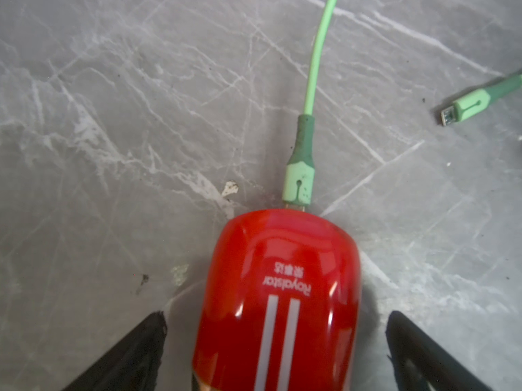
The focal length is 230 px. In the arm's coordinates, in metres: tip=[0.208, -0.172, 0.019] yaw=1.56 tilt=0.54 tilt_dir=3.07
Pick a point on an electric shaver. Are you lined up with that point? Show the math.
Electric shaver: pixel (281, 277)
Where the gripper would land: (277, 324)
Error right in the picture ≈ 0.001 m
Error up in the picture ≈ 0.024 m
Picture right, in the arm's axes = (cos(yaw), sin(yaw)) = (cos(1.56), sin(1.56)) = (0.011, 1.000)
Picture up, in the arm's axes = (-sin(yaw), cos(yaw)) = (-1.000, 0.011)
Move = error right × picture right + error up × picture up = 0.001 × (0.011, 1.000) + 0.024 × (-1.000, 0.011) = (-0.024, 0.001) m
Target = tip + move = (0.208, -0.172) + (-0.024, 0.001) = (0.184, -0.171) m
Length of the move = √((-0.024)² + 0.001²) = 0.024 m
Lined up (within 0.02 m)? 0.024 ≥ 0.02, so no
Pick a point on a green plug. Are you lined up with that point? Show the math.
Green plug: pixel (298, 181)
Where the gripper would land: (277, 324)
Error right in the picture ≈ 0.009 m
Error up in the picture ≈ 0.056 m
Picture right, in the arm's axes = (cos(yaw), sin(yaw)) = (cos(1.56), sin(1.56)) = (0.011, 1.000)
Picture up, in the arm's axes = (-sin(yaw), cos(yaw)) = (-1.000, 0.011)
Move = error right × picture right + error up × picture up = 0.009 × (0.011, 1.000) + 0.056 × (-1.000, 0.011) = (-0.056, 0.010) m
Target = tip + move = (0.208, -0.172) + (-0.056, 0.010) = (0.152, -0.162) m
Length of the move = √((-0.056)² + 0.010²) = 0.057 m
Lined up (within 0.02 m)? 0.057 ≥ 0.02, so no
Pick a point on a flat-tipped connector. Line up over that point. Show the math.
Flat-tipped connector: pixel (464, 106)
Where the gripper would land: (277, 324)
Error right in the picture ≈ 0.082 m
Error up in the picture ≈ 0.086 m
Picture right, in the arm's axes = (cos(yaw), sin(yaw)) = (cos(1.56), sin(1.56)) = (0.011, 1.000)
Picture up, in the arm's axes = (-sin(yaw), cos(yaw)) = (-1.000, 0.011)
Move = error right × picture right + error up × picture up = 0.082 × (0.011, 1.000) + 0.086 × (-1.000, 0.011) = (-0.085, 0.083) m
Target = tip + move = (0.208, -0.172) + (-0.085, 0.083) = (0.123, -0.089) m
Length of the move = √((-0.085)² + 0.083²) = 0.119 m
Lined up before the move (within 0.02 m)? 0.119 ≥ 0.02, so no
